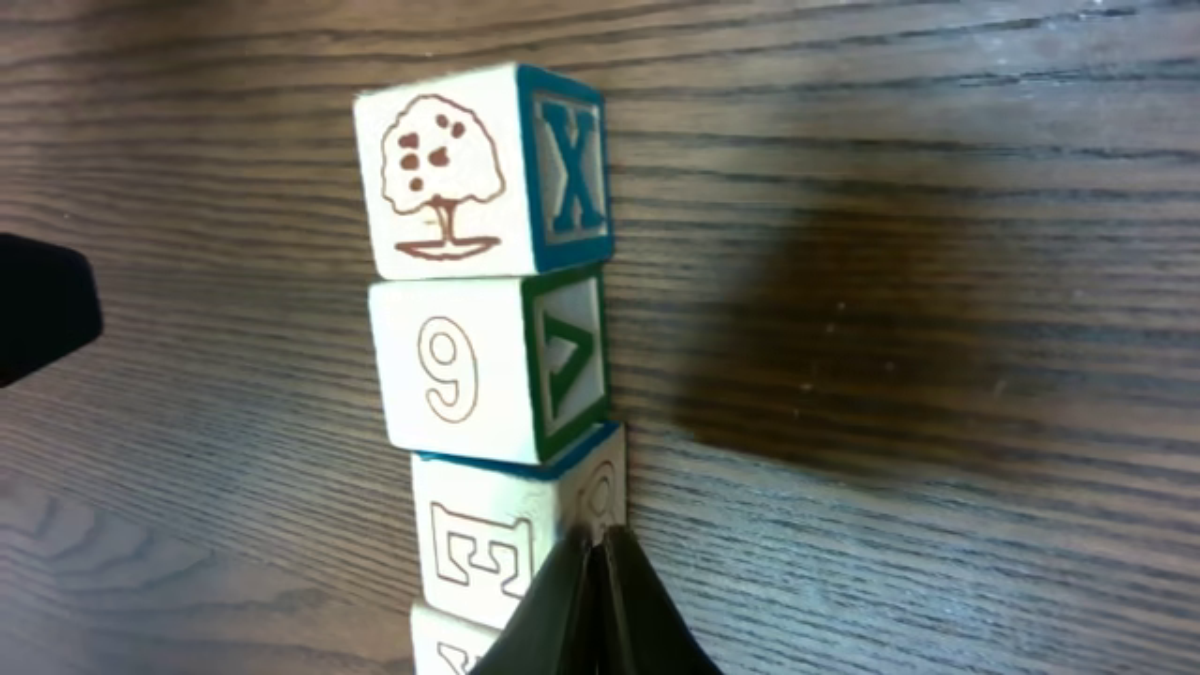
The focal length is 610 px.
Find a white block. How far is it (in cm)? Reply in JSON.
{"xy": [497, 512], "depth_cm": 10.0}
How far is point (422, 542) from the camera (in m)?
0.108
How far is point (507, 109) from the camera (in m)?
0.084
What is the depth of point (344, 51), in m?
0.130
